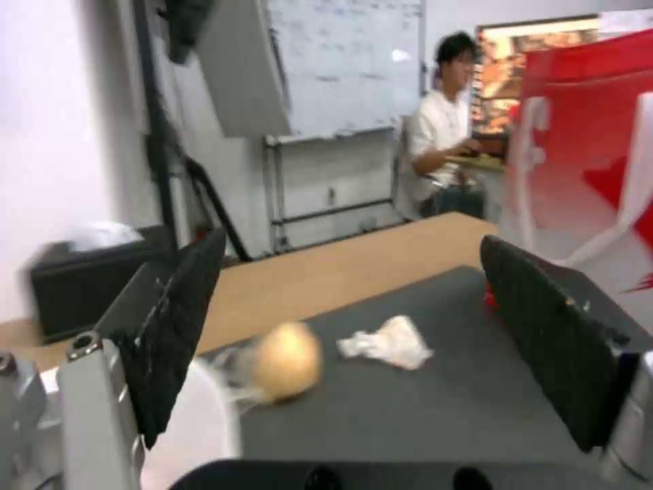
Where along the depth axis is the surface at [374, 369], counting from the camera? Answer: The depth is 0.407 m.
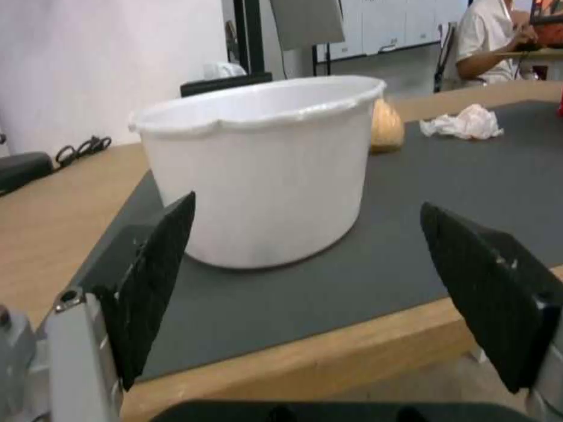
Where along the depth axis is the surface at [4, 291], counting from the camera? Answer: The depth is 0.243 m.
